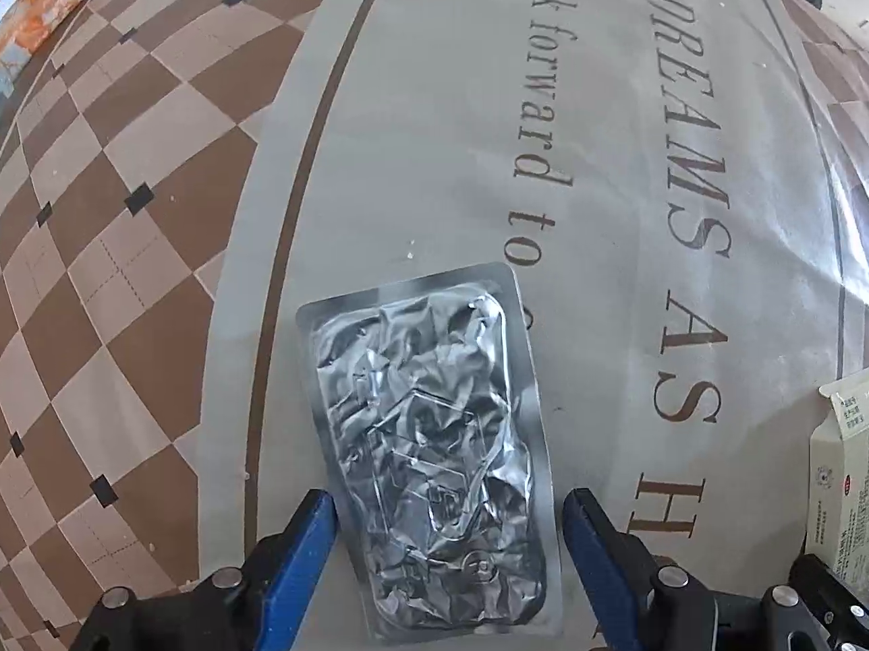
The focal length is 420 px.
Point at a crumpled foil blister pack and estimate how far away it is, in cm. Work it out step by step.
Pixel: (432, 459)
Endpoints: (329, 480), (544, 441)
Size in pixels = √((544 − 329)² + (480 − 441)²) = 219 px
Physical size ≈ 5.6 cm
Distance from the camera = focal length × physical size ÷ size in pixels = 420 × 5.6 ÷ 219 = 10.7 cm
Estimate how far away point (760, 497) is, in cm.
10.8
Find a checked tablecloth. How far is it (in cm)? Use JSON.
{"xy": [128, 211], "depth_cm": 10.5}
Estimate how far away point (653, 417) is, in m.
0.108
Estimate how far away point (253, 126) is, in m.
0.103
